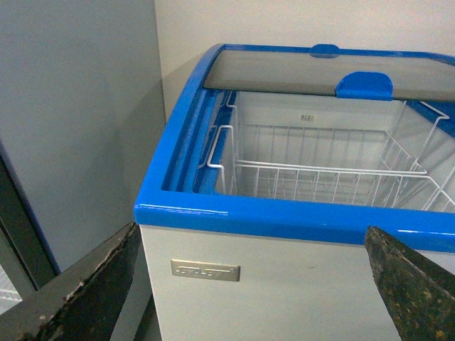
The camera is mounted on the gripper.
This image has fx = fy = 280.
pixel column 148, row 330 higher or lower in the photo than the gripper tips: lower
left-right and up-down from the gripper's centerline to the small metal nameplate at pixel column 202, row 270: 3 cm left, 16 cm down
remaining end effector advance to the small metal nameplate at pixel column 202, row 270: 12 cm
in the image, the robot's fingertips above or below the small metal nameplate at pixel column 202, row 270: above
